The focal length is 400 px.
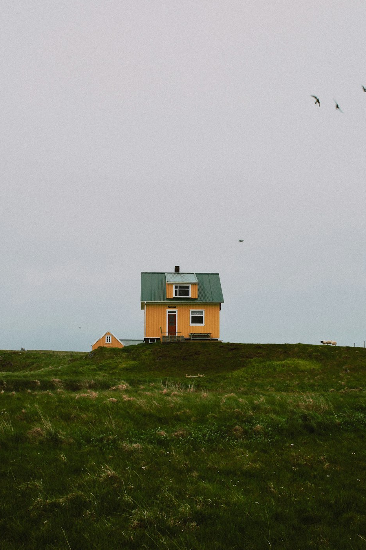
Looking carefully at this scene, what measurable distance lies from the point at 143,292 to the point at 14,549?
45.7 metres

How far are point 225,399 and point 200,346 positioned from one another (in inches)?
973

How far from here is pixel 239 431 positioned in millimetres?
12139

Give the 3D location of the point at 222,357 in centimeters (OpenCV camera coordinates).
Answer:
(373, 806, 3697)

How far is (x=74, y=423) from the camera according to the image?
42.1 ft

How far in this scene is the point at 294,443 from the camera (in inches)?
450

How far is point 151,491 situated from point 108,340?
6384 centimetres

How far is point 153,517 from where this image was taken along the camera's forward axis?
6.72 m

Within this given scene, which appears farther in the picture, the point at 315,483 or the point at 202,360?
the point at 202,360

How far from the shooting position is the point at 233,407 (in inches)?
587

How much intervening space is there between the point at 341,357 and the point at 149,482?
1176 inches

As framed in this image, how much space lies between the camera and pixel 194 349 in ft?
130

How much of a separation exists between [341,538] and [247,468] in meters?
3.46

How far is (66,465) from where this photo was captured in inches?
366

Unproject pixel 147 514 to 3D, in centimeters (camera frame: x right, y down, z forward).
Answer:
(-63, 428, 670)

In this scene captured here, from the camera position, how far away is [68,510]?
278 inches

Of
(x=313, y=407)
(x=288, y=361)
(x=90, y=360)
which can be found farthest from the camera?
(x=90, y=360)

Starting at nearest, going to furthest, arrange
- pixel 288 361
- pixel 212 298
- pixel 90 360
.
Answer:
pixel 288 361 → pixel 90 360 → pixel 212 298

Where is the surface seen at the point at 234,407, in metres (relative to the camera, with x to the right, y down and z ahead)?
(1.95, 5.18, 14.86)

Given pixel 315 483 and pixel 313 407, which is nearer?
pixel 315 483

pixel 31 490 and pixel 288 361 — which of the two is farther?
pixel 288 361

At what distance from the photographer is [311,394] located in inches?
679

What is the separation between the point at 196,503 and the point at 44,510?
2.81 meters
